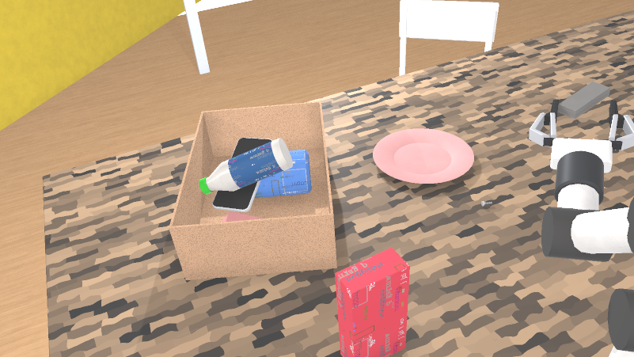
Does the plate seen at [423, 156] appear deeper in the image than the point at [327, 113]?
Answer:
no
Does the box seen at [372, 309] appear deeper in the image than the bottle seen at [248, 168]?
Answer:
no
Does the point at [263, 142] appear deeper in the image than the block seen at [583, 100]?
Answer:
yes
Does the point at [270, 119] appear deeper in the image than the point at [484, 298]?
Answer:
yes
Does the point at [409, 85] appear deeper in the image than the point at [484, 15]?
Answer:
no
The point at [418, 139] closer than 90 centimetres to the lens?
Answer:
no
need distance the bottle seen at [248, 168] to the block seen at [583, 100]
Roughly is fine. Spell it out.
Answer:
fifty-eight centimetres
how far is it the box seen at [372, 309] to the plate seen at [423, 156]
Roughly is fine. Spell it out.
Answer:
fifty-four centimetres
